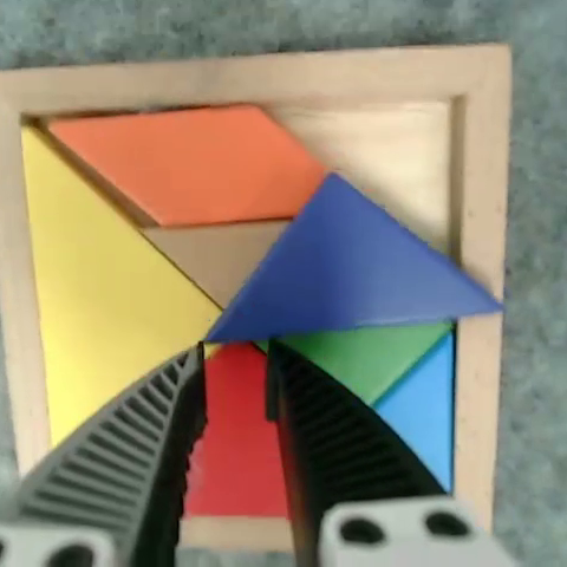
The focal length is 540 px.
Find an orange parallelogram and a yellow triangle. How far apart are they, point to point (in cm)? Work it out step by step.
Orange parallelogram: pixel (183, 160), depth ≈ 12.2 cm
Yellow triangle: pixel (89, 307), depth ≈ 12.8 cm
Offset in the image plane ≈ 4.1 cm
Depth offset = 12.8 - 12.2 = 0.6 cm
Straight-line distance = sqrt(offset in the image plane^2 + depth offset^2) = sqrt(4.1^2 + 0.6^2) = 4.1 cm
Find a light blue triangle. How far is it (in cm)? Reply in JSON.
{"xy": [421, 409], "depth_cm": 12.8}
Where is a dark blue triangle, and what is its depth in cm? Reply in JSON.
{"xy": [350, 266], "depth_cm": 12.0}
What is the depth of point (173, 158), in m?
0.122
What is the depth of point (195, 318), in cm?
12.7
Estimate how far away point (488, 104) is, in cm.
11.8
